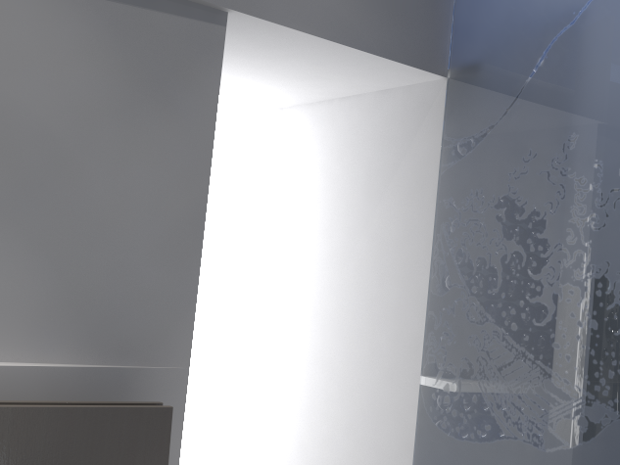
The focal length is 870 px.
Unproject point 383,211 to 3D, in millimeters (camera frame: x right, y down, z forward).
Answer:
(288, -82, 3444)

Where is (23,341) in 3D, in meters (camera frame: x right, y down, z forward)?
(-0.77, 0.29, 2.30)

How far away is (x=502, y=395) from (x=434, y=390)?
306 millimetres

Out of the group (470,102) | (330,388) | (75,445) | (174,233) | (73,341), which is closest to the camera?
(75,445)

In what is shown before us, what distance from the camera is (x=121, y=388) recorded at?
2.45 m

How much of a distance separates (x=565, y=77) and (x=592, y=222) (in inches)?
19.0

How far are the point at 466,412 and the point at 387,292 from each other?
1.98ft

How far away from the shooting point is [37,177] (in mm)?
2319

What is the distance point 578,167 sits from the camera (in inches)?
107

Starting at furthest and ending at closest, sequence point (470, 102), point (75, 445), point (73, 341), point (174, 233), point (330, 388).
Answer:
point (330, 388) → point (470, 102) → point (174, 233) → point (73, 341) → point (75, 445)

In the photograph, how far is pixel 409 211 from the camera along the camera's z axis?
10.9 ft

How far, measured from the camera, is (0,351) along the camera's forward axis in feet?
7.43

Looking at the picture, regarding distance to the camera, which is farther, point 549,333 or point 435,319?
point 435,319

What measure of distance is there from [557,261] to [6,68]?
1.73 m

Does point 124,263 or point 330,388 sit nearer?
point 124,263

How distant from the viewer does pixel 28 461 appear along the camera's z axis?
2.09 meters

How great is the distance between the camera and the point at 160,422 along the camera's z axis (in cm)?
231

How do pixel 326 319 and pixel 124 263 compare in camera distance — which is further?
pixel 326 319

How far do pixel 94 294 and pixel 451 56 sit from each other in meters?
1.60

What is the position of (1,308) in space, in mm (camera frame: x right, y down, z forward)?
(-817, 202, 2265)

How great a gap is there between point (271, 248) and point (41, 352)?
181 cm

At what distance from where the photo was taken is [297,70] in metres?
3.34

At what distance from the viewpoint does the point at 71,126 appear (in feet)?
7.79
